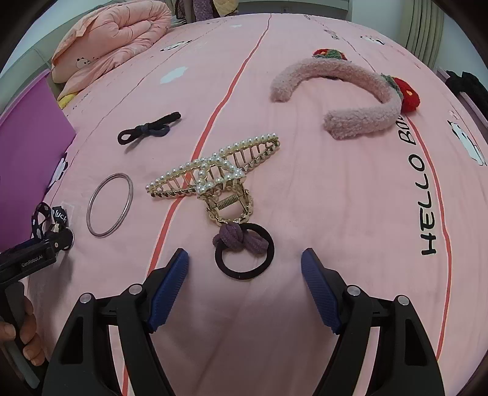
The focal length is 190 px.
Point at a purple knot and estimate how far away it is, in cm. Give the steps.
Position in the image: (231, 234)
Edge pixels: (219, 233), (268, 243)
Size in the image = sqrt((268 - 219)**2 + (243 - 233)**2) = 50 px
True size ~ 3.1 cm
Depth = focal length * true size / size in the image = 190 * 3.1 / 50 = 11.8 cm
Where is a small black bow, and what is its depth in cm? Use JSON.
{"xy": [158, 128], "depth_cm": 18.2}
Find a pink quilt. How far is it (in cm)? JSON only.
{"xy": [349, 199], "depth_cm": 12.3}
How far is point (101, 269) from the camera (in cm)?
12.3
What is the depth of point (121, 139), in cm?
17.0
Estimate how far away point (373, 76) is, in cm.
16.0
